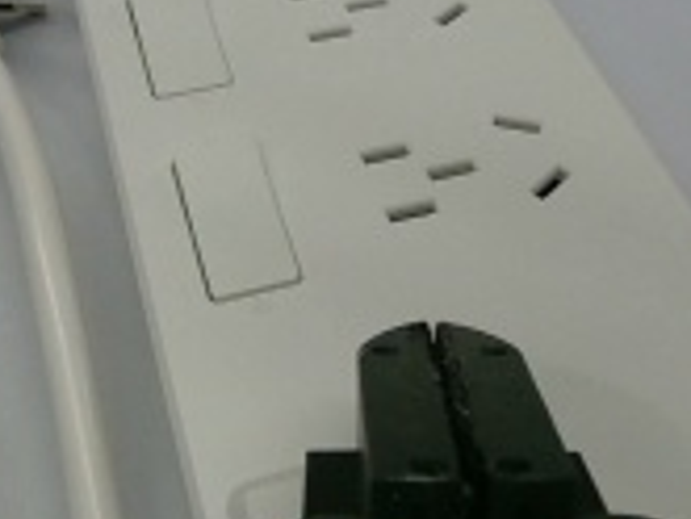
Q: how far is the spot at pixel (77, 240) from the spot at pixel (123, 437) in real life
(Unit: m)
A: Best guess: 0.043 m.
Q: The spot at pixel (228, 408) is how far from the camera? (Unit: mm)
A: 119 mm.
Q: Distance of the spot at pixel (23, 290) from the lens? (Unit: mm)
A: Depth: 161 mm.
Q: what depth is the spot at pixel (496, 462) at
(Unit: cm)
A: 7.6 cm.
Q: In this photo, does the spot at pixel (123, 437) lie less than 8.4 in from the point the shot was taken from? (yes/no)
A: Yes
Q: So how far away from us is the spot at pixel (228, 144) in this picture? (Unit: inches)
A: The depth is 5.9 in.
